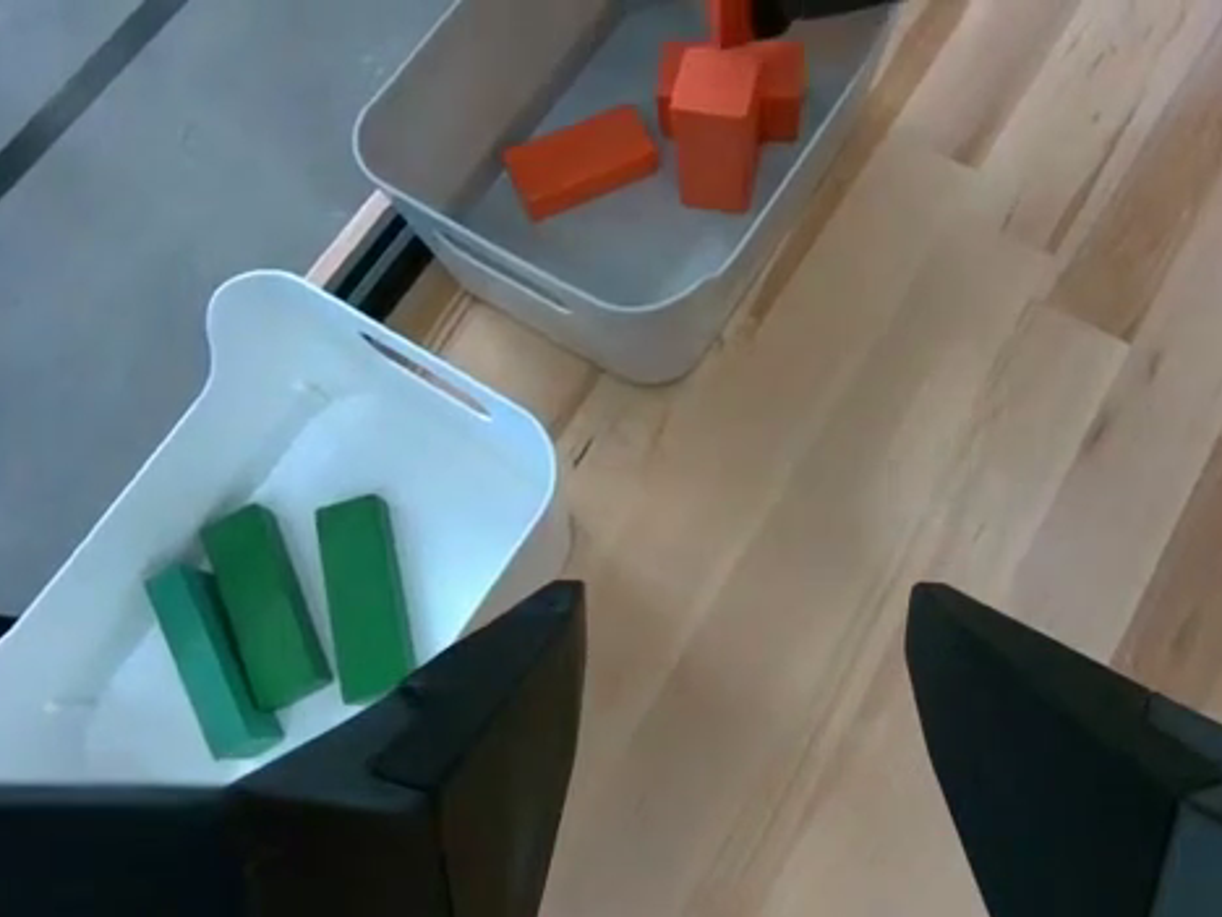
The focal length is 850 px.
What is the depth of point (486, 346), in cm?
35.5
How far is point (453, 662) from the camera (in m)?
0.08
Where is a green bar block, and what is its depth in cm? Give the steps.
Pixel: (356, 534)
Edges: (329, 604), (402, 593)
Apparent size = √((402 - 329)² + (604 - 593)²) = 74 px
Real size ≈ 2.7 cm
Distance from the camera = focal length · real size / apparent size = 850 · 2.7 / 74 = 31.0 cm
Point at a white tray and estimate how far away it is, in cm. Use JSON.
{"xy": [332, 416], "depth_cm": 34.4}
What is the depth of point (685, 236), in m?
0.36
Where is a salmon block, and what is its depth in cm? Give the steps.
Pixel: (588, 158)
Edges: (514, 189), (645, 136)
Apparent size = √((645 - 514)² + (189 - 136)²) = 141 px
Real size ≈ 6.0 cm
Distance from the camera = focal length · real size / apparent size = 850 · 6.0 / 141 = 36.2 cm
